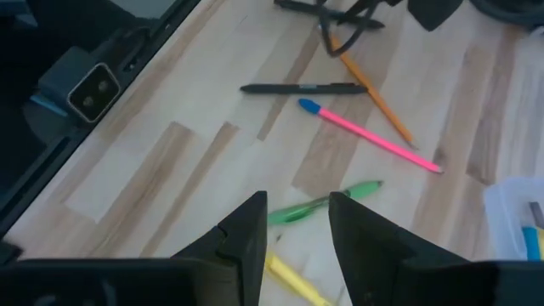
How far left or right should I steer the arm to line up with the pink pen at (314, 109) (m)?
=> Right 0.03 m
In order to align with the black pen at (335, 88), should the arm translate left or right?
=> Right
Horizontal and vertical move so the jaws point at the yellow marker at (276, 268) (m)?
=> Left 0.01 m; down 0.12 m
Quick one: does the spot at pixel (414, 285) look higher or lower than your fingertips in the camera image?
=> Lower
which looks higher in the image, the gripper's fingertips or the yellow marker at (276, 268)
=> The gripper's fingertips
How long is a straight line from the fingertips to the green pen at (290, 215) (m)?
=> 0.15 m
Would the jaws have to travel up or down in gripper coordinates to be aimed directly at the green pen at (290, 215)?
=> Down
